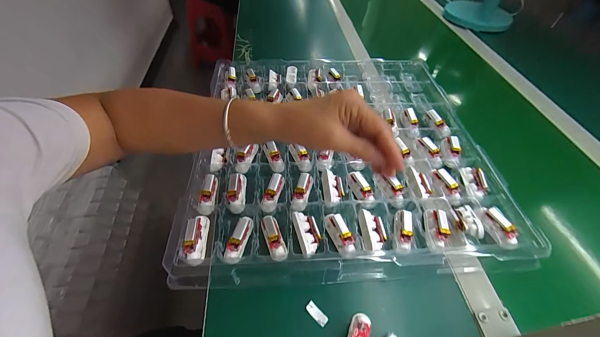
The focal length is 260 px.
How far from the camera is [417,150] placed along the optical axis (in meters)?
0.442

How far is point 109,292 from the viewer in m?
0.697

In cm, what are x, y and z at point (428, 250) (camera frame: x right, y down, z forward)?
(15.6, 9.9, 31.7)

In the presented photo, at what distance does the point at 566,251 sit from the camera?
0.372 metres

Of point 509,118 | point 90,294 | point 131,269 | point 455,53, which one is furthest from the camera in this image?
point 509,118

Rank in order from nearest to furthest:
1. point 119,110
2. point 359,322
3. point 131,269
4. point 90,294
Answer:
point 359,322 → point 119,110 → point 90,294 → point 131,269

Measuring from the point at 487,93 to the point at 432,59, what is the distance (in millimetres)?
448

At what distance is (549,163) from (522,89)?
0.578 metres

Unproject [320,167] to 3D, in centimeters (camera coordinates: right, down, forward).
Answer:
(3.2, -0.1, 41.1)

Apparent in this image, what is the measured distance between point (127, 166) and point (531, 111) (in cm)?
175.0

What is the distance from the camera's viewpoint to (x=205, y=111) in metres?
0.302

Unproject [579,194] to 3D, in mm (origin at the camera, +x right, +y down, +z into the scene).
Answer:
(1439, 132, 1347)

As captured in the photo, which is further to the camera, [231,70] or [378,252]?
[231,70]

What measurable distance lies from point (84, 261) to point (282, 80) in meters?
0.641

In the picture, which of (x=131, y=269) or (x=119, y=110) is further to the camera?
(x=131, y=269)

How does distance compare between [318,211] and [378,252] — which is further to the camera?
[318,211]

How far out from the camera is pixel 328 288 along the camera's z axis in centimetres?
31.2

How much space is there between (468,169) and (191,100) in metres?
0.414

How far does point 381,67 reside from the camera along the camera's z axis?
0.588 m

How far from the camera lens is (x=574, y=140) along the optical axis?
3.770 ft

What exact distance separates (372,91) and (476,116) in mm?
1088

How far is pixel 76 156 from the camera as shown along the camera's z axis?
25.6 cm

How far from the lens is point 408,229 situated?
334 mm
